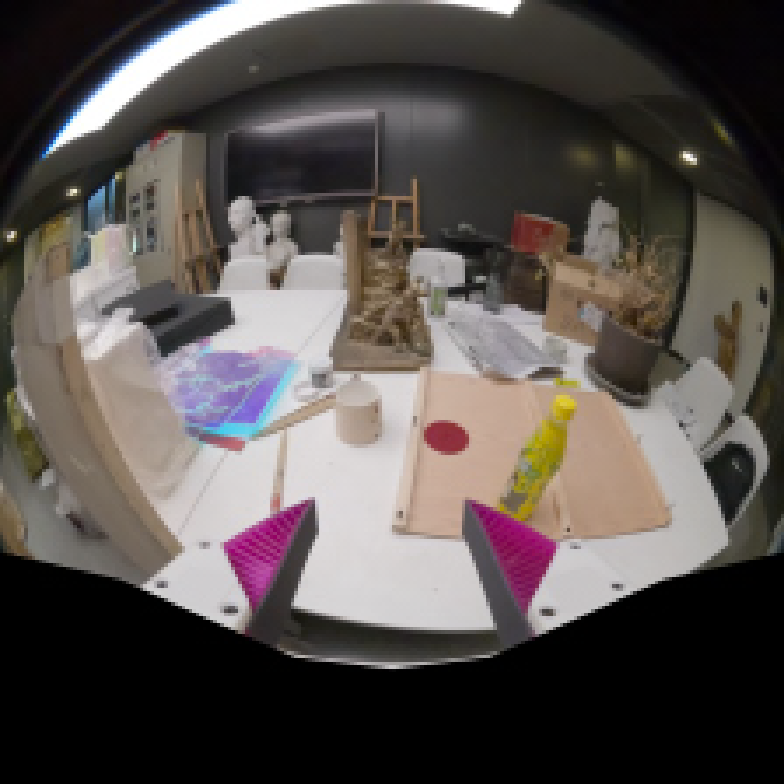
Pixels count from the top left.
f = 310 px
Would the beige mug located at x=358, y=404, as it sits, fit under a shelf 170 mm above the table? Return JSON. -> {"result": true}
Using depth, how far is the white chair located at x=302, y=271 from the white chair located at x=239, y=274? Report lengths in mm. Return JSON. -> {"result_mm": 551}
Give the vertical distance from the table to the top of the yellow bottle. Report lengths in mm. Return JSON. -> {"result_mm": 224}
